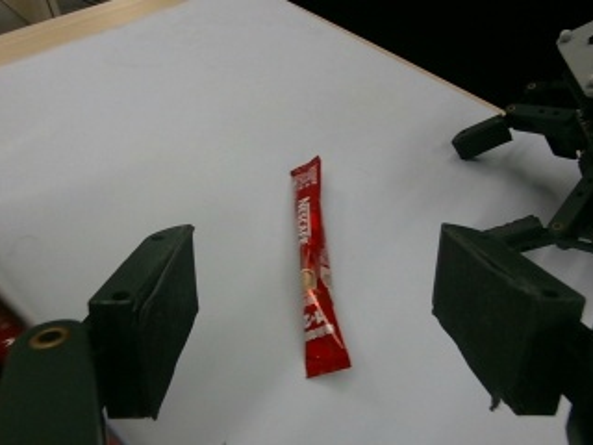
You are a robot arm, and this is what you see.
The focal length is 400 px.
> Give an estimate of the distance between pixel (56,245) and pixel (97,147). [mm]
88 millimetres.
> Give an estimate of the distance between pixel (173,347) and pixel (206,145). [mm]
247 millimetres.
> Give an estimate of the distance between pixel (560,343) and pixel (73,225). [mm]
264 millimetres.
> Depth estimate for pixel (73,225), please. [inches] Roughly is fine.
10 inches.
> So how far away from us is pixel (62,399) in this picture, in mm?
52 millimetres.
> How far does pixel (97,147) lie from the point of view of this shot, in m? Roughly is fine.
0.30 metres.
